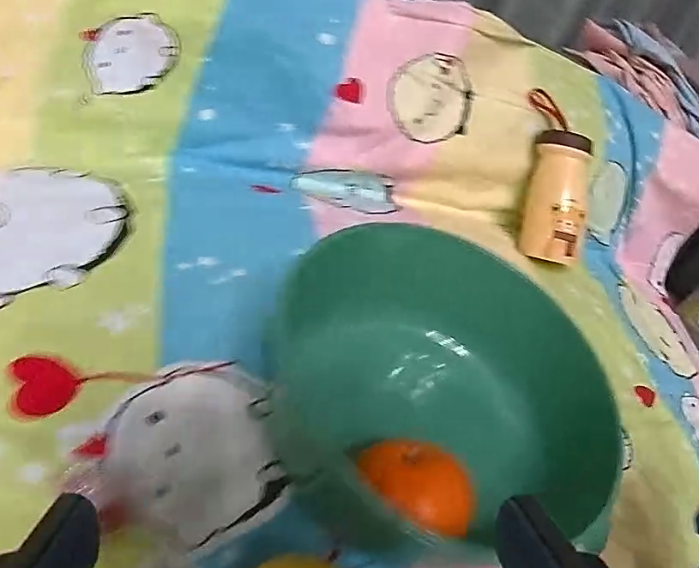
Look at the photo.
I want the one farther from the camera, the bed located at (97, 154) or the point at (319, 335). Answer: The bed located at (97, 154) is further away.
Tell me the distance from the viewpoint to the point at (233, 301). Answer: Maybe 0.336 meters.
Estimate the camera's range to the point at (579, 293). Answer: Close to 0.540 meters.
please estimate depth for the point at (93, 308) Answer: 0.287 meters.
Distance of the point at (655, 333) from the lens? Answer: I'd estimate 0.594 meters.
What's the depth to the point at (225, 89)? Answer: Estimated at 0.431 meters.
